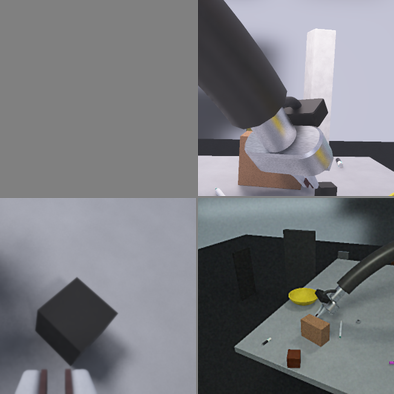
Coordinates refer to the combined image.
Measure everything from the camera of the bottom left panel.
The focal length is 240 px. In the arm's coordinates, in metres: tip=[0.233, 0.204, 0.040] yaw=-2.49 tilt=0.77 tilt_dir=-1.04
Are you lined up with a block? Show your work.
Block: at (73, 320)
Spot straight below the gripper: (49, 389)
Gap right in the picture ≈ 0.007 m
Gap up in the picture ≈ 0.025 m
Picture right, in the arm's axes = (cos(yaw), sin(yaw)) = (cos(-2.49), sin(-2.49)) = (-0.795, -0.606)
Picture up, in the arm's axes = (-sin(yaw), cos(yaw)) = (0.606, -0.795)
Move = gap right · picture right + gap up · picture up = 0.007 · (-0.795, -0.606) + 0.025 · (0.606, -0.795) = (0.010, -0.024) m
Goal = tip + move = (0.233, 0.204) + (0.010, -0.024) = (0.243, 0.180) m
Length of the move = √(0.010² + (-0.024)²) = 0.026 m
Lined up (within 0.02 m)? 0.026 ≥ 0.02, so no
